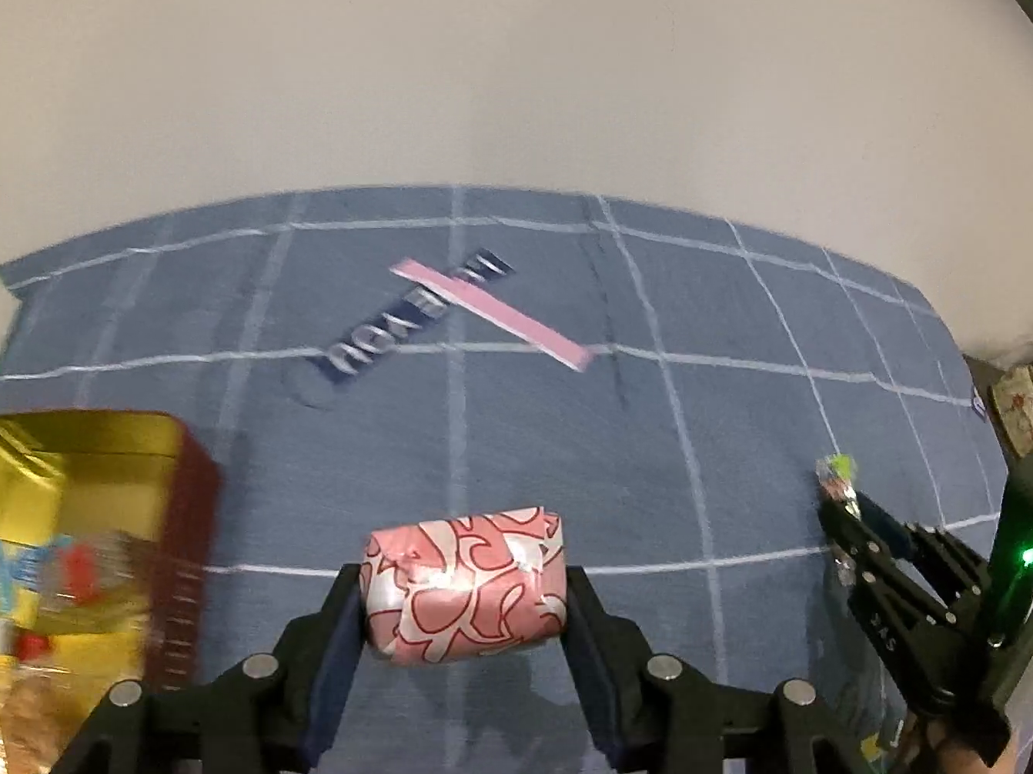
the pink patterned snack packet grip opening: 0.03 m
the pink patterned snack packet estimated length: 0.05 m
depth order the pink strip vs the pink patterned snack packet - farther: the pink strip
